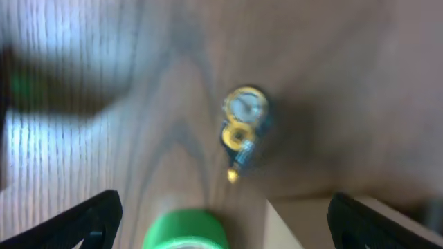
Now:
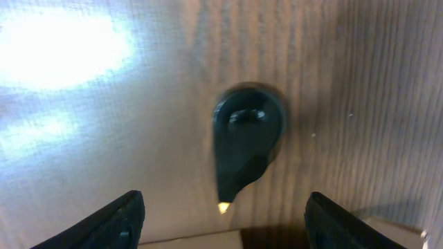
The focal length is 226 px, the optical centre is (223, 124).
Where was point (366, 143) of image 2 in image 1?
out of view
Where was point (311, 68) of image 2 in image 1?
out of view
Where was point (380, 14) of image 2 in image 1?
out of view
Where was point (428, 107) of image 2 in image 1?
out of view
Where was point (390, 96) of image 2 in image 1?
out of view
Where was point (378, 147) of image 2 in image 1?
out of view
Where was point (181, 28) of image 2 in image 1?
[395, 34]
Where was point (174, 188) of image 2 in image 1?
[350, 134]
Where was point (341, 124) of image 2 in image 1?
out of view
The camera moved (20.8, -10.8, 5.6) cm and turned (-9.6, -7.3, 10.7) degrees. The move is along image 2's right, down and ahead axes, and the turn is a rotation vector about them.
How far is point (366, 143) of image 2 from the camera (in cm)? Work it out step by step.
In image 1: out of view, so can't triangulate
Depth by eye ~ 17.9 cm
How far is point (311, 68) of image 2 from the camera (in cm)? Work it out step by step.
In image 1: out of view, so can't triangulate
Depth by eye ~ 15.0 cm
